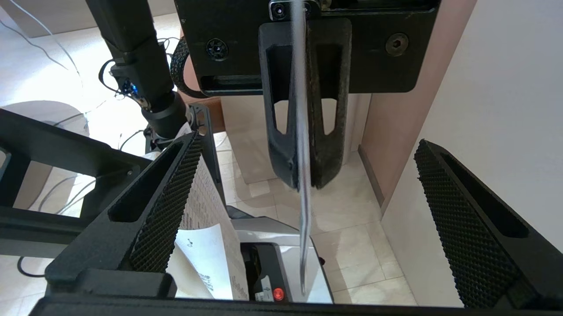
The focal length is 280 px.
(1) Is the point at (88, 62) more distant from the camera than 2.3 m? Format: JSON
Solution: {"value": false}
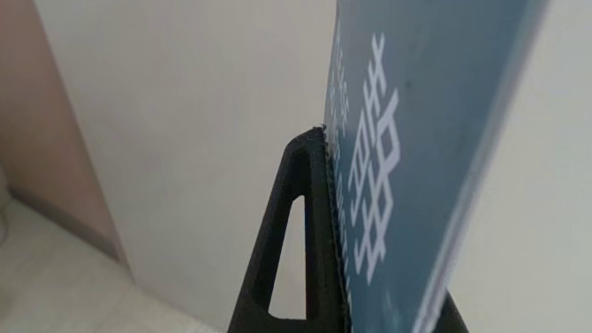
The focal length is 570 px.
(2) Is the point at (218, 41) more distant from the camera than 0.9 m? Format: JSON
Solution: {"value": false}
